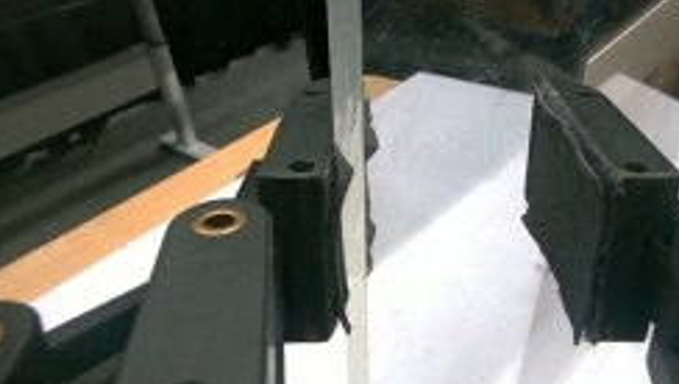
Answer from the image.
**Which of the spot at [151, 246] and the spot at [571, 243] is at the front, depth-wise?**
spot at [571, 243]

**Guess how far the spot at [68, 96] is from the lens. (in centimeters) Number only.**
184

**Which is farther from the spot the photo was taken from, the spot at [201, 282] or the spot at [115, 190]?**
spot at [115, 190]

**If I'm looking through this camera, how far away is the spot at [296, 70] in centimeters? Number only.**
276

